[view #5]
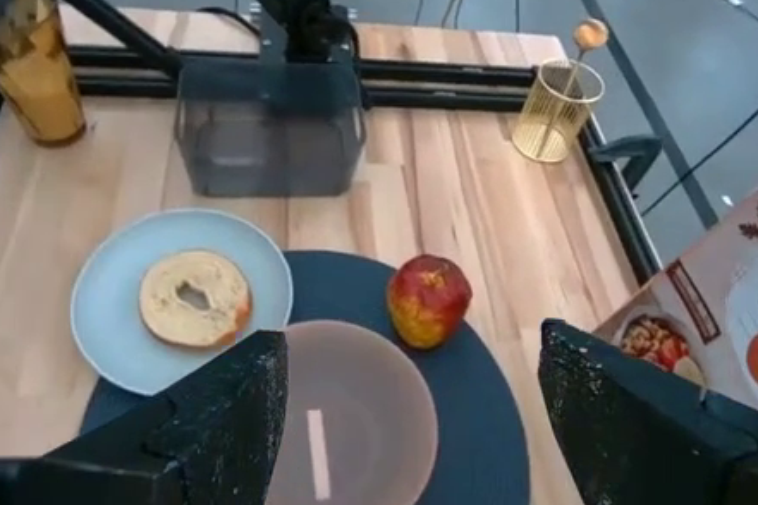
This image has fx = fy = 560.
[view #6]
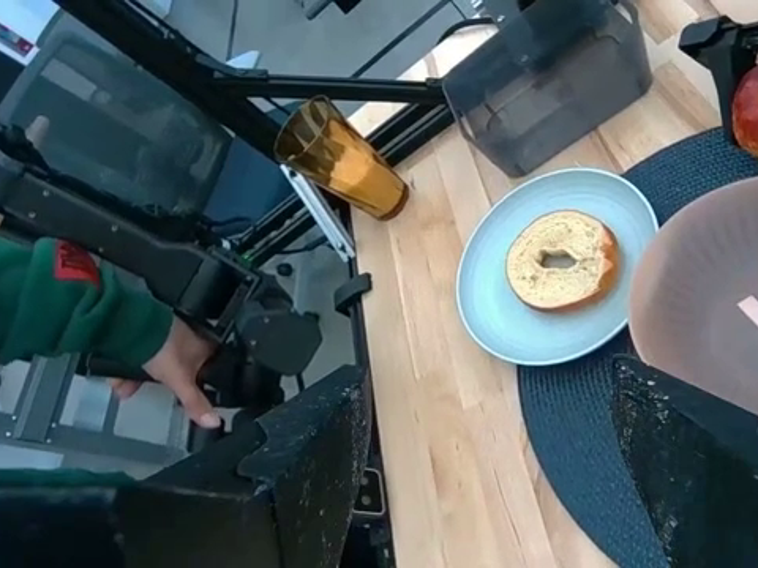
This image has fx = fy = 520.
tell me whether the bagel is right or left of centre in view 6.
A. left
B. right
B

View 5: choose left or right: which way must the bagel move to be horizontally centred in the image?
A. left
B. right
B

